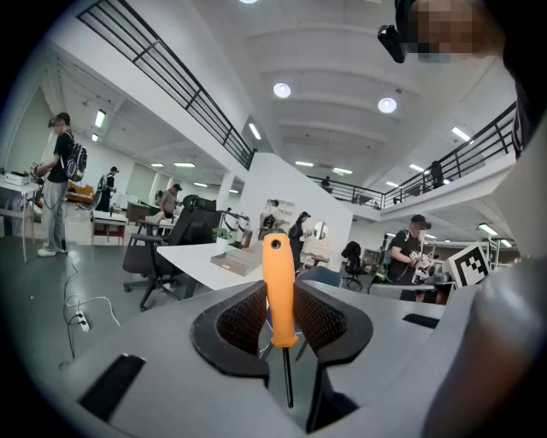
Query: Given 5.6 feet, is the container at (232, 260) nearer the camera than that?
Result: Yes.
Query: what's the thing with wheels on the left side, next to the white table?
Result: it's a black office chair.
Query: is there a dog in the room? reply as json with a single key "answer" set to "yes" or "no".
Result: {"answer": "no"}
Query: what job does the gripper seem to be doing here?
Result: picking up or holding a screwdriver
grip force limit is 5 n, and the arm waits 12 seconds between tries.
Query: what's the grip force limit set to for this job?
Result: the grip force limit is 5 n.
